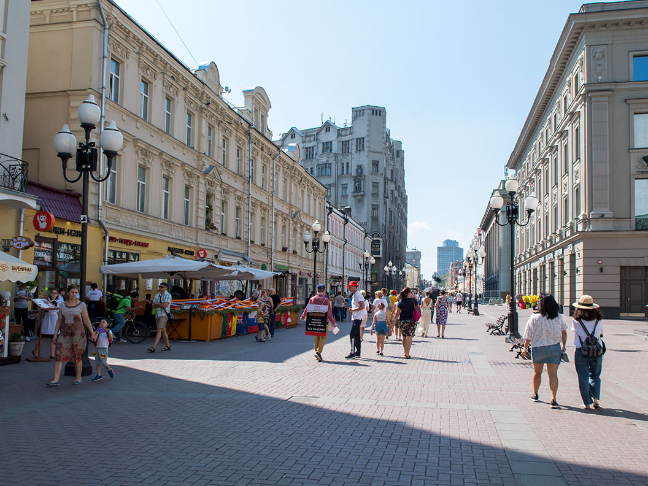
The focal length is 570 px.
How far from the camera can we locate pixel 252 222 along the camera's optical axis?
37047 mm

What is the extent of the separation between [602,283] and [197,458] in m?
31.2

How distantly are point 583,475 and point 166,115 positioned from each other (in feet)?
81.1

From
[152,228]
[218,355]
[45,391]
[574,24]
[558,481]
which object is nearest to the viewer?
[558,481]

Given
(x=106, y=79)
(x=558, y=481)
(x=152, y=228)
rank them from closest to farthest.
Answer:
(x=558, y=481)
(x=106, y=79)
(x=152, y=228)

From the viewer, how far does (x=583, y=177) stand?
108ft

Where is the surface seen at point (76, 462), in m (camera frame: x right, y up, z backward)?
(-2.36, -2.09, -5.43)

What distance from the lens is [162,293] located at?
15626mm

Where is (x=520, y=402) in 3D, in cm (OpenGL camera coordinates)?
(291, -237, -849)

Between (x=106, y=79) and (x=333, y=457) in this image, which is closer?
(x=333, y=457)

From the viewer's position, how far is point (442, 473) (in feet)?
17.1

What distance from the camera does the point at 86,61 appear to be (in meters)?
20.8

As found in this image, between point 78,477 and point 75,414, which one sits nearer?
point 78,477

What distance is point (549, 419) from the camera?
7420 millimetres

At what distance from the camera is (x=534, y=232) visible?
5128 centimetres

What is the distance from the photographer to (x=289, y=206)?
44398 mm

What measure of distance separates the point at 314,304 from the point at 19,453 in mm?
8037

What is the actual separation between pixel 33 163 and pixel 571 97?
3094 cm

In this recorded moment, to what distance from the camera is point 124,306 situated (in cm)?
1614

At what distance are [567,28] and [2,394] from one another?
3481 cm

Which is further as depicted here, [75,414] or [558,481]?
[75,414]

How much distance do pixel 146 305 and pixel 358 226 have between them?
2196 inches

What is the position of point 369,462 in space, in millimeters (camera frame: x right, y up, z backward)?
(435, -2119, -5521)
